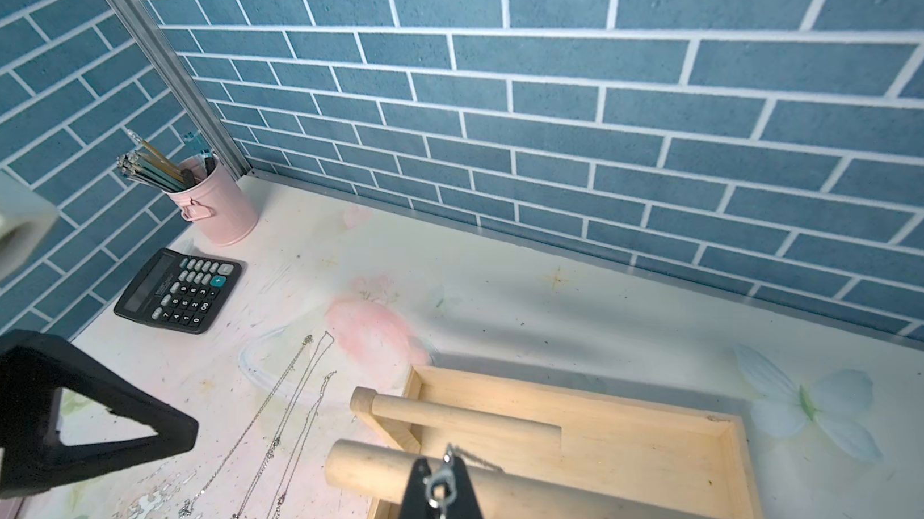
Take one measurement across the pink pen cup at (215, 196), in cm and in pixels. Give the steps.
Actual span ≈ 9.4 cm
Edge pixels: (184, 218), (236, 183)
Span in the image = √((236 − 184)² + (218 − 183)²) = 63 px
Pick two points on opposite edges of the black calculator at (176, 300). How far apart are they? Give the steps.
Actual span ≈ 11.8 cm
Edge pixels: (171, 329), (186, 255)
Span in the image = √((186 − 171)² + (329 − 255)²) = 76 px
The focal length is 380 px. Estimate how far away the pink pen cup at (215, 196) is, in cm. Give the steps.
Depth = focal length × actual span / span in the image = 380 × 9.4 / 63 = 56.7 cm
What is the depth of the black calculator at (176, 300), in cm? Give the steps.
Depth = focal length × actual span / span in the image = 380 × 11.8 / 76 = 59.0 cm
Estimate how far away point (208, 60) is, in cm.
62.6
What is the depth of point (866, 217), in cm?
32.7
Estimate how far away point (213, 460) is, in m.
0.437
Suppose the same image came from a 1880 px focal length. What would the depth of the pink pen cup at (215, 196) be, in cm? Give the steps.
Depth = focal length × actual span / span in the image = 1880 × 9.4 / 63 = 280.5 cm
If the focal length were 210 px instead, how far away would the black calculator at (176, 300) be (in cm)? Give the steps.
Depth = focal length × actual span / span in the image = 210 × 11.8 / 76 = 32.6 cm
